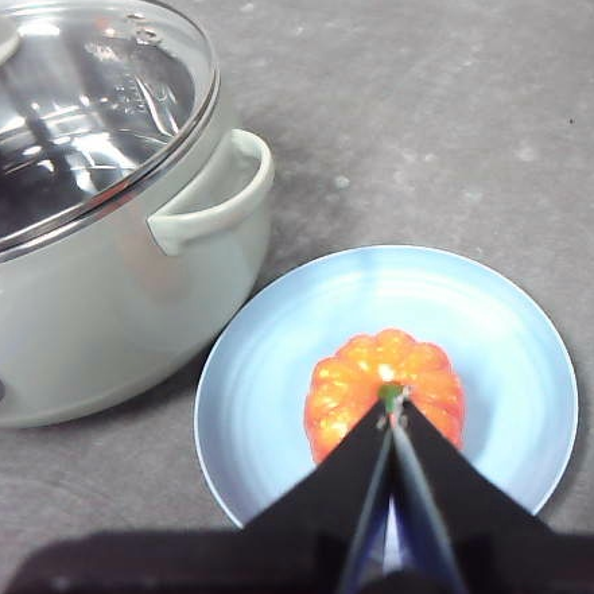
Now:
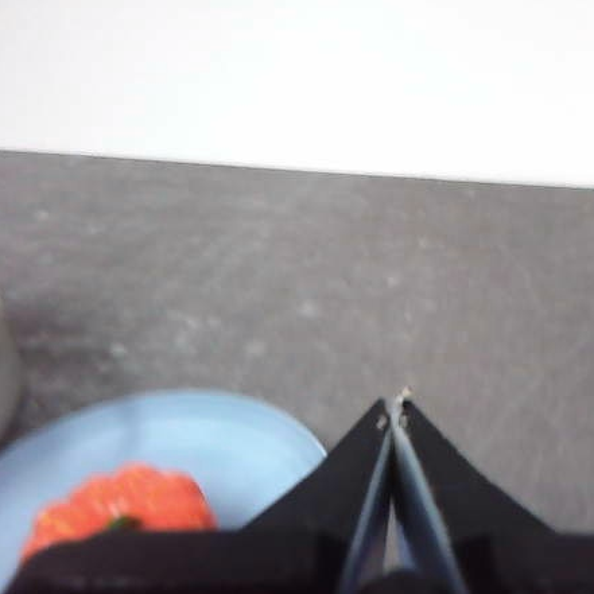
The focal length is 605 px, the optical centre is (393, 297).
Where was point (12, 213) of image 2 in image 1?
[219, 2]
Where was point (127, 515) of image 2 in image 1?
[393, 380]
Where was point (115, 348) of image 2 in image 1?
[338, 179]
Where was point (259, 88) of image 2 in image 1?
out of view
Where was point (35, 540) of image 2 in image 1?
[318, 392]
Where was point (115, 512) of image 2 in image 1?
[383, 376]
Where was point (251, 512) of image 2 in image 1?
[478, 373]
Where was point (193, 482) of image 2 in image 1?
[442, 353]
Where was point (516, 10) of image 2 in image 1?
out of view
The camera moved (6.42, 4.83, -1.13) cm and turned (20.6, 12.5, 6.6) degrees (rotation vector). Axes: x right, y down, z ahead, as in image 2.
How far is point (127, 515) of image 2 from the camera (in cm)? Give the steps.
Same point in image 1: (393, 380)
Lens distortion: small
Without the rotation = (393, 380) rotated by (-20.6, -12.5, -6.6) degrees = (274, 638)
Parallax in x = 274 - 127 = 147 px
Pixels from centre = 274 - 393 = -119 px
Depth = (focal length * move right - pixels from centre * move ahead) / parallax = (605 * 6.42 - (-119) * (-1.13)) / 147 = (3884.1 - 134.47) / 147 = 3749.63 / 147 = 25.5 cm
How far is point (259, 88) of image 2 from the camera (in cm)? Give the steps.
Same point in image 1: out of view, so can't triangulate
Depth ≈ 76.3 cm
